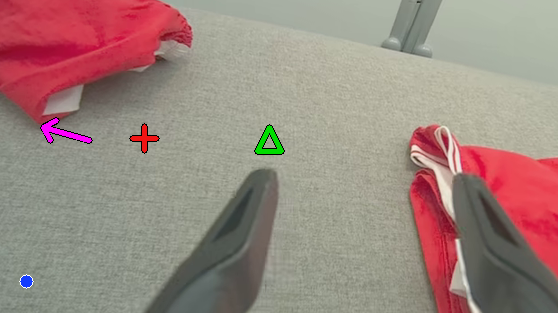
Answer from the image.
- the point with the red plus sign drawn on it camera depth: 0.291 m.
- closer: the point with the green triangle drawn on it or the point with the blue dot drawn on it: The point with the blue dot drawn on it.
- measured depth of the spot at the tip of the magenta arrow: 0.286 m.
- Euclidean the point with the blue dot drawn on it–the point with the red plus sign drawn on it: 0.107 m.
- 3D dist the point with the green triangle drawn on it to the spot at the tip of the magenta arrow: 0.136 m.
